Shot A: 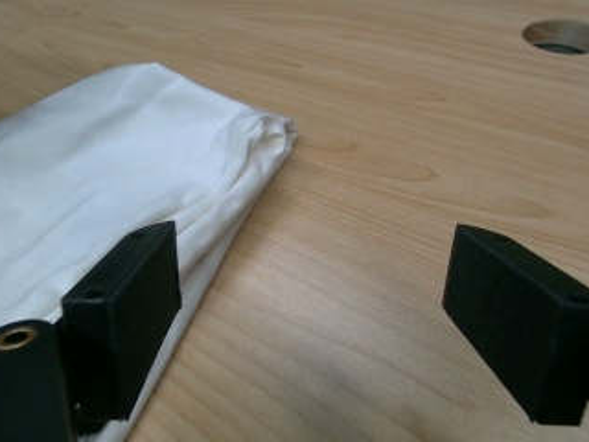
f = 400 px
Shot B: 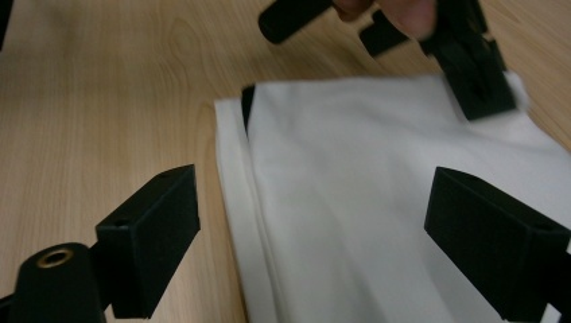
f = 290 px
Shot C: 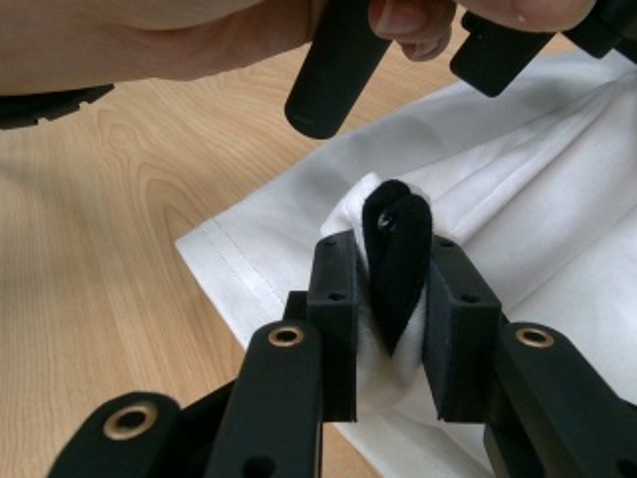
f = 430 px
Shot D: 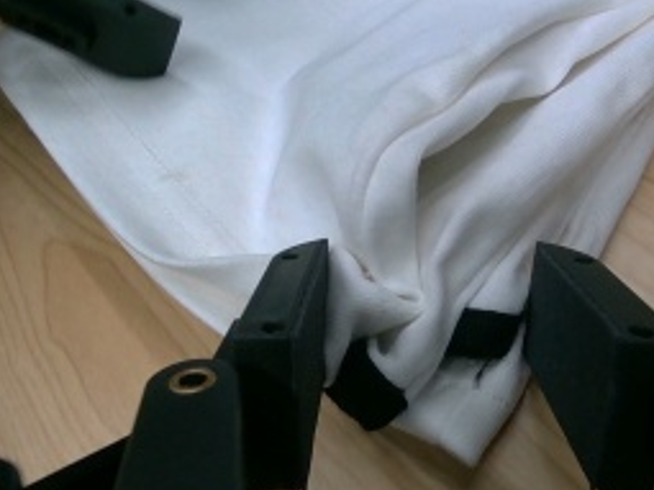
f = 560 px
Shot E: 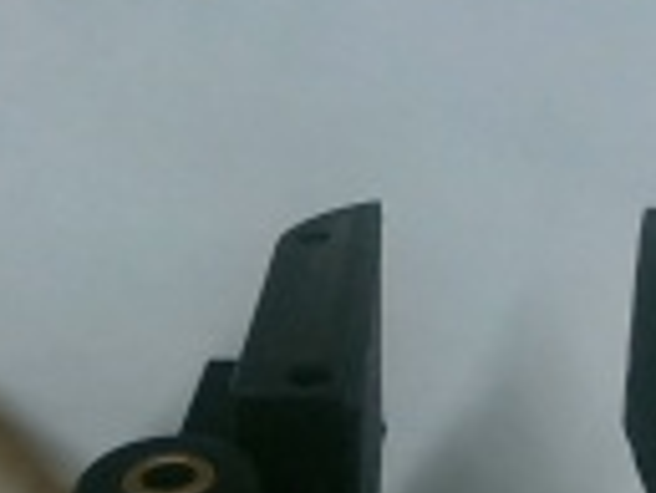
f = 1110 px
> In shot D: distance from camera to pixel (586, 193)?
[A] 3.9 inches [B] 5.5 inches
A
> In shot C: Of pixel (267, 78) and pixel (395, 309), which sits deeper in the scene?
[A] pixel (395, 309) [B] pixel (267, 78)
B
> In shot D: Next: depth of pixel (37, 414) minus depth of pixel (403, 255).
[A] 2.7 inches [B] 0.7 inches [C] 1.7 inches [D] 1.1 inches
C
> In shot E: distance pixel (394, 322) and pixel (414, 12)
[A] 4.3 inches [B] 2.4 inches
B
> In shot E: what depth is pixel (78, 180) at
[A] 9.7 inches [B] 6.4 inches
B
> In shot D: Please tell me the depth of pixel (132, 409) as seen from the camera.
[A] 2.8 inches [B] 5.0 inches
B
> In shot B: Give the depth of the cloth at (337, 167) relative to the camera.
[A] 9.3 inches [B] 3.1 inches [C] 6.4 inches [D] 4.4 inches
C
